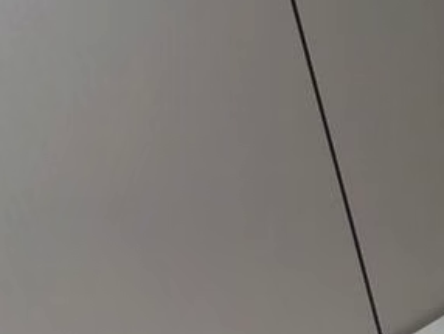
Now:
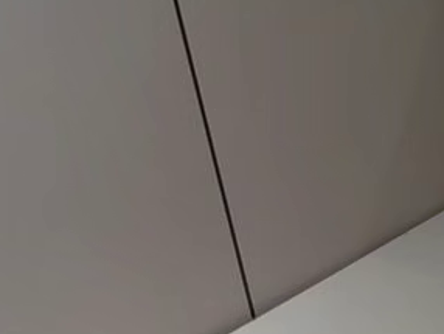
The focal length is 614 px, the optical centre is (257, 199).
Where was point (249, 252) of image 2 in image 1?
[378, 280]
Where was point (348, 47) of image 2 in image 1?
out of view
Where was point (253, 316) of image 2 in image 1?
out of view
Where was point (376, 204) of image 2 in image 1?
out of view
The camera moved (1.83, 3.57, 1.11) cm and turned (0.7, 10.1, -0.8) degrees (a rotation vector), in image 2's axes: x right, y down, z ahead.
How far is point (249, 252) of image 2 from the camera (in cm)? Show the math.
Same point in image 1: (378, 280)
Lens distortion: small
Without the rotation = (378, 280) rotated by (-0.7, -10.1, 0.8) degrees = (267, 287)
Disparity in y = 287 - 252 = 35 px
Pixels from centre = 287 - 199 = 88 px
Depth = (focal length * move down - pixels from centre * move ahead) / disparity = (614 * 3.57 - 88 * 1.11) / 35 = (2191.98 - 97.68) / 35 = 2094.3 / 35 = 59.8 cm
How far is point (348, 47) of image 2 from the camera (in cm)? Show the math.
Same point in image 1: out of view, so can't triangulate
Estimated depth: about 63.0 cm
